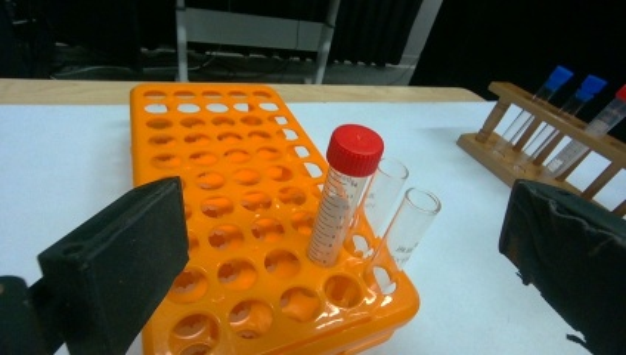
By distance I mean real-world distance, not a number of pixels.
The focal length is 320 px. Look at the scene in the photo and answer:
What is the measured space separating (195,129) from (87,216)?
91 millimetres

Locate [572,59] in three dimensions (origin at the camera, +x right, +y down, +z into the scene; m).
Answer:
(0.782, -0.357, 0.961)

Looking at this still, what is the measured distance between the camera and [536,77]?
105.4cm

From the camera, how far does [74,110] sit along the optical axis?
0.298 meters

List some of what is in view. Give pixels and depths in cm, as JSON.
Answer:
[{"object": "red-capped tube", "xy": [344, 194], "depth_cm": 13.2}, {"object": "orange rack", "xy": [222, 184], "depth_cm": 19.7}]

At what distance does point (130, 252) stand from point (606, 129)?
383 mm

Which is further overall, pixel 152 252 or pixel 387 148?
pixel 387 148

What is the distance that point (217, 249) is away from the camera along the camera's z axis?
15.8 centimetres

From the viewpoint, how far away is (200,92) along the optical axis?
27.7 centimetres

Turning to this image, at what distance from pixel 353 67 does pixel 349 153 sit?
2486 mm

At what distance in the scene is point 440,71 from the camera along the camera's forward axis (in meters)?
1.409

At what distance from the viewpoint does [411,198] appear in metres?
0.138

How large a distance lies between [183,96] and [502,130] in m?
0.444

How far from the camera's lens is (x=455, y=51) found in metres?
1.327

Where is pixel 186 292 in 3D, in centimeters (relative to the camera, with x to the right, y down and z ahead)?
(-5.6, 5.0, 14.2)

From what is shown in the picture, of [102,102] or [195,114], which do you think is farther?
[102,102]

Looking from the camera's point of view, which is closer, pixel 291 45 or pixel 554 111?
pixel 554 111

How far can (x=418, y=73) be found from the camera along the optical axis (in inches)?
59.82
